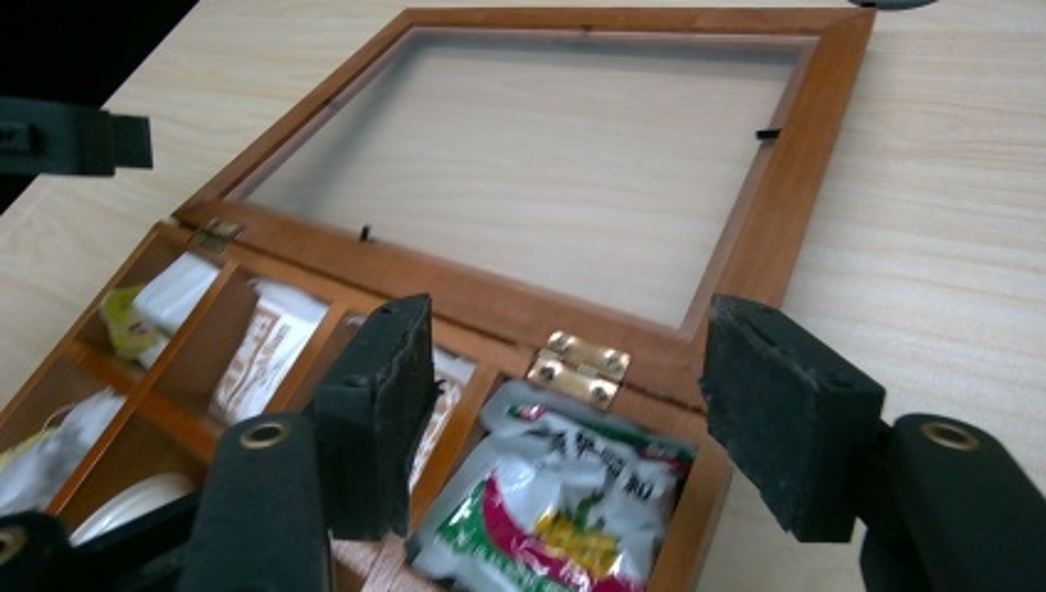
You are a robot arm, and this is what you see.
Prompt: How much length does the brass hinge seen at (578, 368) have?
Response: 24 mm

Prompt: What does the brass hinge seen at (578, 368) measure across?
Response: 15 mm

